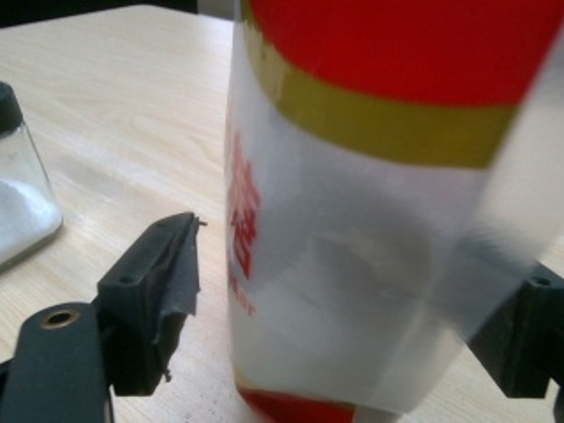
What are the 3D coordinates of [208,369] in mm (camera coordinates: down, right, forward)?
(66, -31, 160)

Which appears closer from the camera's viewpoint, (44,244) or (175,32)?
(44,244)

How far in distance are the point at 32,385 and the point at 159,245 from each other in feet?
0.119

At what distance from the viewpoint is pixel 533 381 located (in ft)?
0.237

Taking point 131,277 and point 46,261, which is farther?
point 46,261

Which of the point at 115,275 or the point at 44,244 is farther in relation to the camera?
the point at 44,244

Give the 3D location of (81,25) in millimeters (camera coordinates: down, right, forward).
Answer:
(-274, -294, 556)

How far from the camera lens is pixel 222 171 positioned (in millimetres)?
274

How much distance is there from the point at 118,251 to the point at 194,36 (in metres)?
0.415

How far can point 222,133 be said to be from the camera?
0.318m

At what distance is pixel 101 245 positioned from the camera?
21.4 cm

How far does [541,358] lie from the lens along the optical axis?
71 millimetres

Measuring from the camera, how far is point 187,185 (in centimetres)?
25.9

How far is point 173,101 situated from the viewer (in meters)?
0.364

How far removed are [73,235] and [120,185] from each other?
50 mm

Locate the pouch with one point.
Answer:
(363, 265)

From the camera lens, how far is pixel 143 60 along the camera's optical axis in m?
0.447

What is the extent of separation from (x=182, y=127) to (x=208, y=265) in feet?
0.530
